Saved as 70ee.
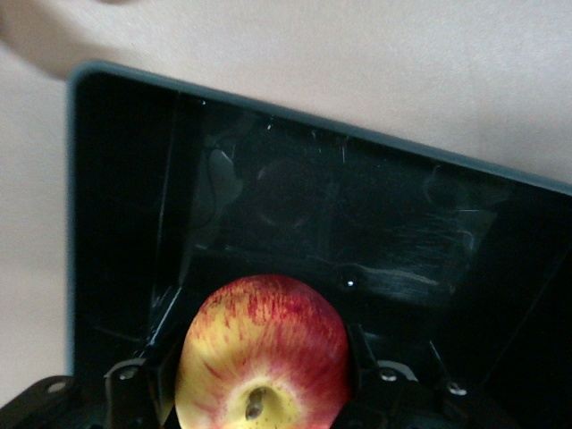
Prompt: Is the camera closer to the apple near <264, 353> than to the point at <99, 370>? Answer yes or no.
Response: yes

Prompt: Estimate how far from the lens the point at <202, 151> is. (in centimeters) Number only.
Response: 23.9

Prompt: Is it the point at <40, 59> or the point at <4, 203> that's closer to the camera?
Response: point at <40, 59>

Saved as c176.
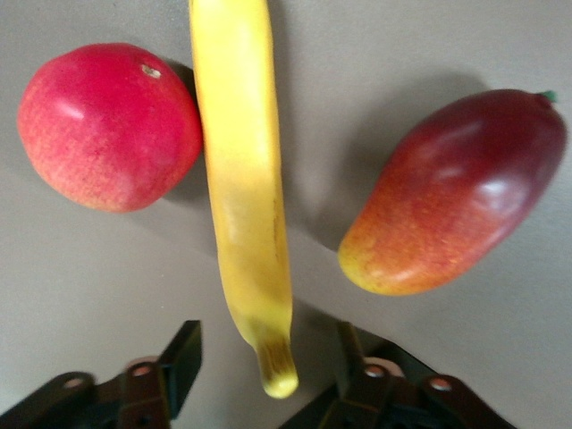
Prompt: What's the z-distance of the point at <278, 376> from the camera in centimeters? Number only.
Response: 14.2

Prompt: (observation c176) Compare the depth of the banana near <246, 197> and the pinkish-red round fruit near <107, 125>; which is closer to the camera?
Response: pinkish-red round fruit

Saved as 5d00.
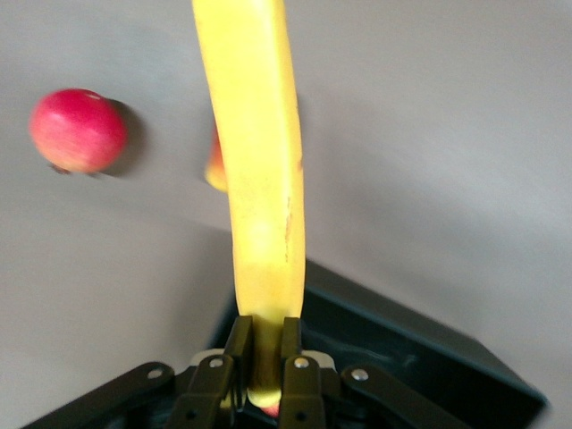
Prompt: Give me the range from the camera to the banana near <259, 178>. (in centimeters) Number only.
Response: 13.4

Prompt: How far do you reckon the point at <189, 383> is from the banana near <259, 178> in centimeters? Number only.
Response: 7.4

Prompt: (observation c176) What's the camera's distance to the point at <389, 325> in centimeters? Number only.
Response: 24.4

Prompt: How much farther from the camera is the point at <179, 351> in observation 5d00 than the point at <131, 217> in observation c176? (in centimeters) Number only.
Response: 19.9

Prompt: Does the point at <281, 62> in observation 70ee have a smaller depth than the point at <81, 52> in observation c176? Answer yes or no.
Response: no

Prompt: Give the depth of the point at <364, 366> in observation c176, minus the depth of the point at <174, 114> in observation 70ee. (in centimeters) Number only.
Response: -11.2

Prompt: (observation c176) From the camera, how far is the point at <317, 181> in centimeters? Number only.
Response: 20.8

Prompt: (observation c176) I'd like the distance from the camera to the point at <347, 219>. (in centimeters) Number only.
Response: 21.6

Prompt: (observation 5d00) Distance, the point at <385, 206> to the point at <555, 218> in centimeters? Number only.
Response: 19.5

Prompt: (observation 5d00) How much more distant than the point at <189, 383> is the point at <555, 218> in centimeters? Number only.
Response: 28.6

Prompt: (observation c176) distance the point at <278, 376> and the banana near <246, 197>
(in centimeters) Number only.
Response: 8.4

